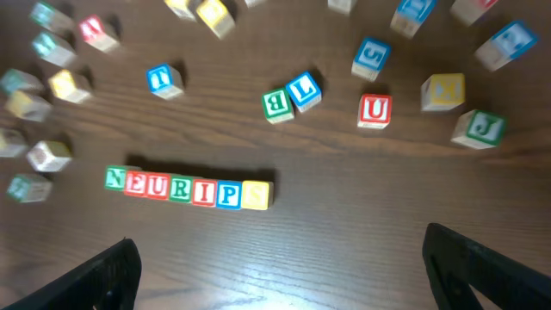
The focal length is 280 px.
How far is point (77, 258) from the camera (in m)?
0.385
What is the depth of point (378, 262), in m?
0.309
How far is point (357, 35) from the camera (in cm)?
33.3
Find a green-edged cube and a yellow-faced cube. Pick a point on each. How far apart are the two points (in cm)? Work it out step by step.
Green-edged cube: at (278, 112), depth ~ 31.3 cm
Yellow-faced cube: at (255, 199), depth ~ 31.1 cm
Difference in the image plane ~ 10.0 cm
Depth difference = 31.3 - 31.1 = 0.2 cm
Straight-line distance = sqrt(difference in the image plane**2 + depth difference**2) = sqrt(10.0**2 + 0.2**2) = 10.0 cm
